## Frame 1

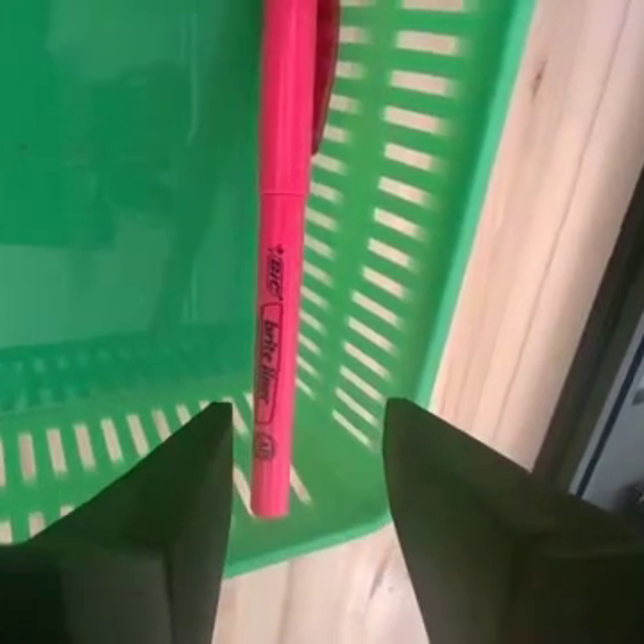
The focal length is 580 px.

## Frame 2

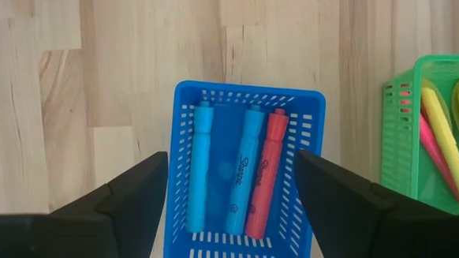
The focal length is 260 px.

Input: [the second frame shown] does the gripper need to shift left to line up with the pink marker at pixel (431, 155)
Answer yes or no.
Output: no
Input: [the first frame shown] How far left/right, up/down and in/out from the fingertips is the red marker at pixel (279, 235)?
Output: left 0.5 cm, then up 3.1 cm, then forward 2.4 cm
